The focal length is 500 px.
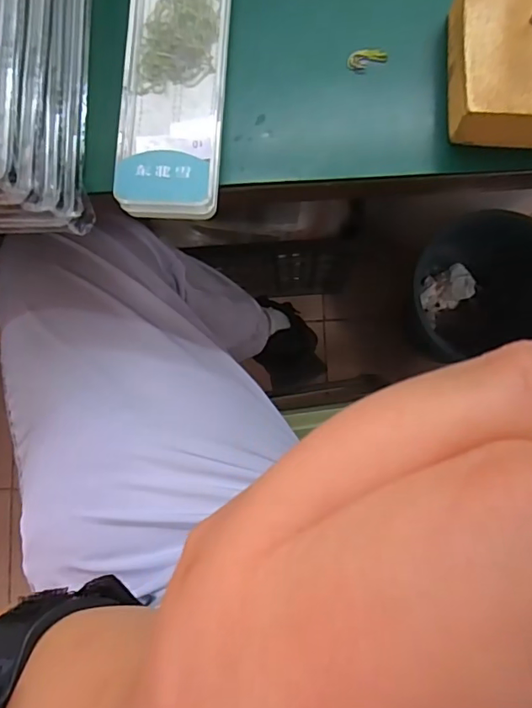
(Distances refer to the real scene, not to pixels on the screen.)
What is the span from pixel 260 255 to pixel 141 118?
521mm

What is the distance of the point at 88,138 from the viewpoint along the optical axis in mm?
303

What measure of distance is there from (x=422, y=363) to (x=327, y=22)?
0.71 meters

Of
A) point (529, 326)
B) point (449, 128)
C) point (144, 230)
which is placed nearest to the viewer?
point (449, 128)

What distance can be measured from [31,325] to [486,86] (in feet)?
1.14

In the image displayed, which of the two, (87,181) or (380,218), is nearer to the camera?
(87,181)

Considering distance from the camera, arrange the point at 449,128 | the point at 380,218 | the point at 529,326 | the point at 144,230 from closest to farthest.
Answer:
the point at 449,128, the point at 144,230, the point at 529,326, the point at 380,218

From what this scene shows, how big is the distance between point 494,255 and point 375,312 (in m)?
0.23

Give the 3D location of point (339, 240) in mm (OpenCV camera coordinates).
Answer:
(105, -162, 716)

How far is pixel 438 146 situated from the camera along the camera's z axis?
0.29 m

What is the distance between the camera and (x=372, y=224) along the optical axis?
919 millimetres

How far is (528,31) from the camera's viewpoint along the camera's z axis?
258mm

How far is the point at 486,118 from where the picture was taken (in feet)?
0.86

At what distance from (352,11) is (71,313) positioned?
284mm

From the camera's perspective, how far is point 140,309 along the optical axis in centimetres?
40.5

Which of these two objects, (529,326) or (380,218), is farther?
(380,218)

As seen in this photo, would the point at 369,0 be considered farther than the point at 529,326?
No

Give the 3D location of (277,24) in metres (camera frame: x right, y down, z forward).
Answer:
(0.007, -0.203, 0.308)

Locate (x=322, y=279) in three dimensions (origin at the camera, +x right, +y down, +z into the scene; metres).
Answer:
(0.098, -0.128, 0.860)

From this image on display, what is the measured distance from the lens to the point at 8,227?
30.2 cm

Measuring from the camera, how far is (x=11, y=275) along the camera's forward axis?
1.413 feet

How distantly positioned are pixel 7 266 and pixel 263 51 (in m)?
0.28

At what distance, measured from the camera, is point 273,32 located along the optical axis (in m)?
0.31
